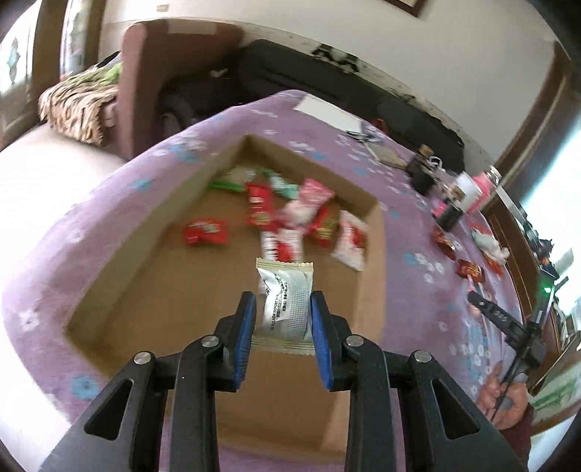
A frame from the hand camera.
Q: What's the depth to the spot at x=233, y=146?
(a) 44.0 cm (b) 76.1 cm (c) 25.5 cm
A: (c)
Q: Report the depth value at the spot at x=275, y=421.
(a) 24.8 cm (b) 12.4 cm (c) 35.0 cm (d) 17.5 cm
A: (b)
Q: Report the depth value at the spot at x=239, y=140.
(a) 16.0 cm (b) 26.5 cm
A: (b)
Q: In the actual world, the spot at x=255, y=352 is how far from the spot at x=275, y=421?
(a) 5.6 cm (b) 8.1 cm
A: (a)
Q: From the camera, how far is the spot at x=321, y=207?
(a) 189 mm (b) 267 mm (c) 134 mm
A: (b)
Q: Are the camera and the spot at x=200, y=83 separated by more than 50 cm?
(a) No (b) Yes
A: (b)
